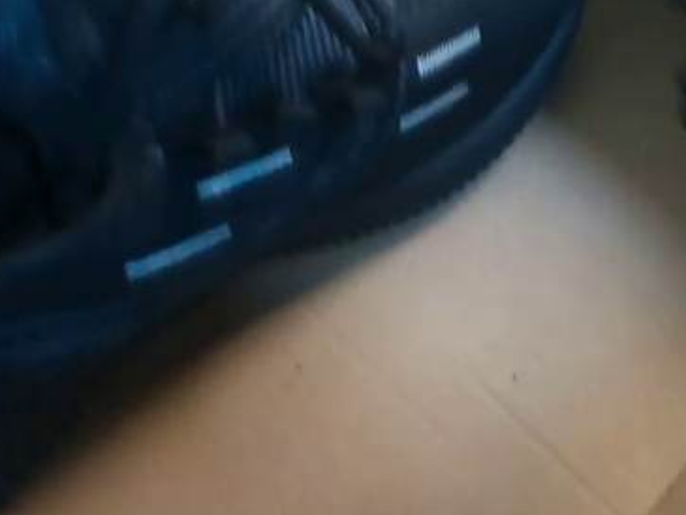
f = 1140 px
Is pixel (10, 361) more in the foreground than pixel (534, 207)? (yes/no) Yes.
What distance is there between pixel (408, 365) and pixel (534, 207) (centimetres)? Roughly 6.0 cm in a straight line.
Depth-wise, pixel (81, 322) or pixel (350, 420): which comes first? It's pixel (81, 322).
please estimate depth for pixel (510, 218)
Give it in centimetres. About 31.1 cm from the camera.
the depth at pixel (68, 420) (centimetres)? I'd estimate 26.1 cm.
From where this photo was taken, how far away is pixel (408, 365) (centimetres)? Pixel (408, 365) sits about 28.9 cm away.
